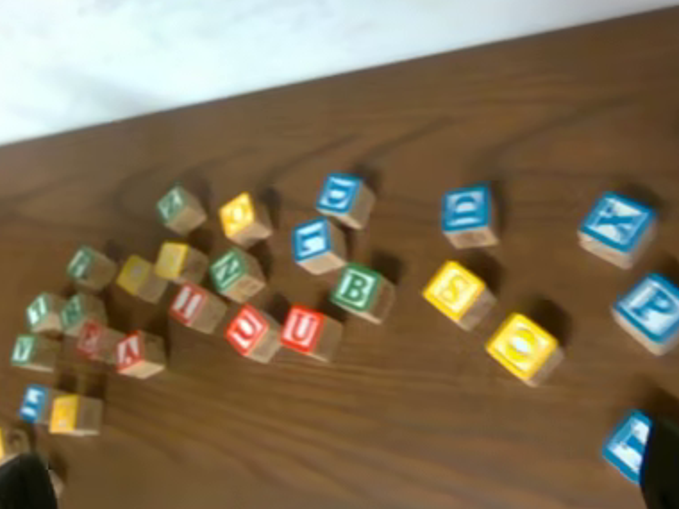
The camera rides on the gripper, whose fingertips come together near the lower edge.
**Question:** Is the blue cube near x=653, y=311 left or right of the gripper, and by how much? [centimetres]
**Answer:** From here, 17.4 cm right.

**Question:** Looking at the gripper, is the yellow-topped cube near x=522, y=347 off to its left or its right?
**Answer:** right

**Question:** Figure out whether the red-lettered wooden cube near x=252, y=331 lies left or right of the hand.
**Answer:** Left, judging by the image.

